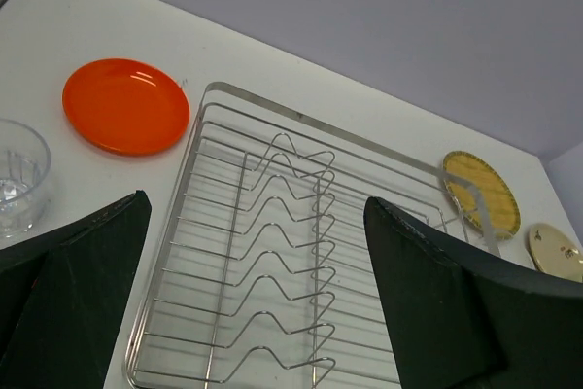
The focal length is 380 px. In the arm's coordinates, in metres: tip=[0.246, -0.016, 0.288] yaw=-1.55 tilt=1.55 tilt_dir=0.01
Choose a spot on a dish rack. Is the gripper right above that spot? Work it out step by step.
Dish rack: at (281, 214)
Going straight down, the gripper lands at: (138, 346)
Error right in the image ≈ 0.146 m
Error up in the image ≈ 0.175 m
Image right, in the arm's axes = (cos(yaw), sin(yaw)) = (cos(-1.55), sin(-1.55)) = (0.021, -1.000)
Image up, in the arm's axes = (-sin(yaw), cos(yaw)) = (1.000, 0.021)
Move = error right × image right + error up × image up = 0.146 × (0.021, -1.000) + 0.175 × (1.000, 0.021) = (0.178, -0.142) m
New position = tip + move = (0.246, -0.016) + (0.178, -0.142) = (0.424, -0.158) m
Distance to move = √(0.178² + (-0.142)²) = 0.228 m
Lined up (within 0.02 m)? 0.228 ≥ 0.02, so no
